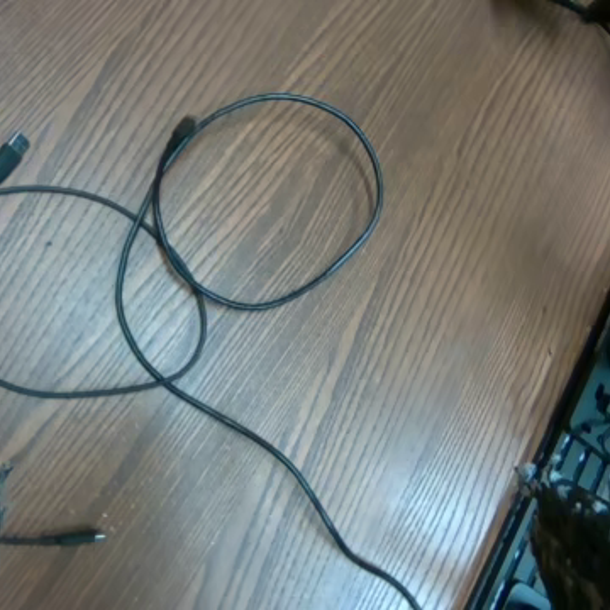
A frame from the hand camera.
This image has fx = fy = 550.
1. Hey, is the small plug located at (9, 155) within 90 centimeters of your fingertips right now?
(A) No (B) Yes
B
